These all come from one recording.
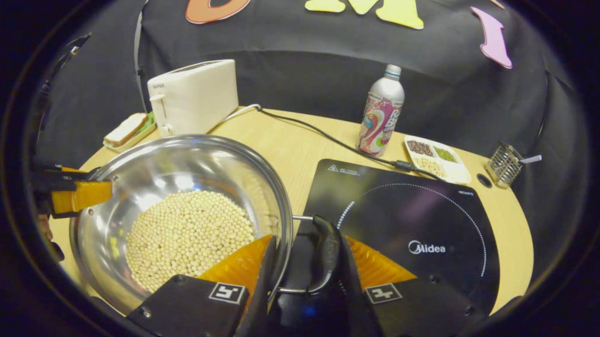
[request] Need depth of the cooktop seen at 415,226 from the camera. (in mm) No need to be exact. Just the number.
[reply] 169
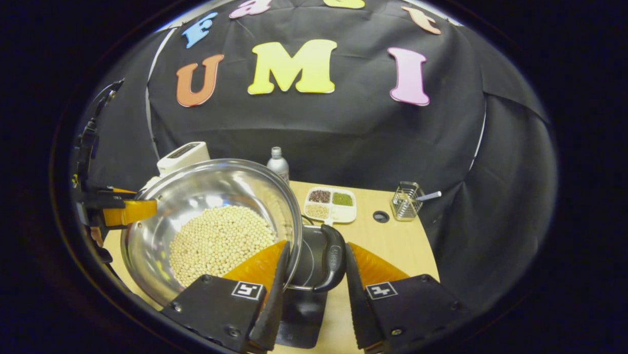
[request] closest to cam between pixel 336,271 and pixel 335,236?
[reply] pixel 336,271
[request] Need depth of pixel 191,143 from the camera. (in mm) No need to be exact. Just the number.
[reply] 585
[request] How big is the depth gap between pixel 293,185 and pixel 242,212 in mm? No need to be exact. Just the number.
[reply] 356
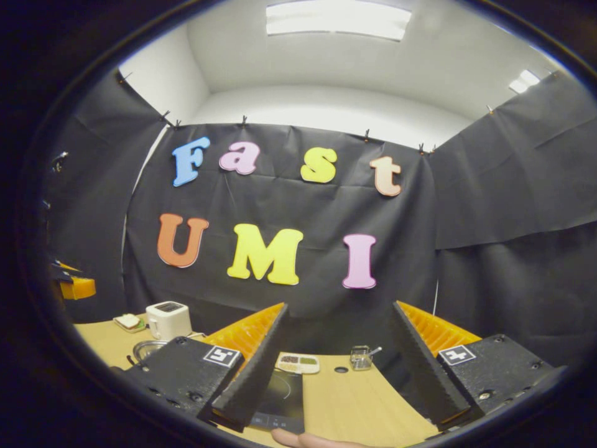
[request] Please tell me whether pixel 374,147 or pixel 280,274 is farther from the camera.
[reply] pixel 374,147
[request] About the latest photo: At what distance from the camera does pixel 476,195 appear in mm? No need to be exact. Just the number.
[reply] 640
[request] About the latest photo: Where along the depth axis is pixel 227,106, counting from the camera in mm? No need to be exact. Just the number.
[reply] 2134
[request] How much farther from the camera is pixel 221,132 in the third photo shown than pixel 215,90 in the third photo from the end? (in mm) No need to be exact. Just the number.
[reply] 895
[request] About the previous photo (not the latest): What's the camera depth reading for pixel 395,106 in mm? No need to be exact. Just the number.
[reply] 518
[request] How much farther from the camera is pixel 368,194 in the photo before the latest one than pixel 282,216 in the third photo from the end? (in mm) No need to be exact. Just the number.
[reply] 407
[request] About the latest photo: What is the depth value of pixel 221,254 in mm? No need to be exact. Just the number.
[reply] 989
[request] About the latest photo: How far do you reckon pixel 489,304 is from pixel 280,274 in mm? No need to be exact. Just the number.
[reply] 971
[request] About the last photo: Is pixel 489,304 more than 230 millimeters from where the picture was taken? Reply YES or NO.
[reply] YES
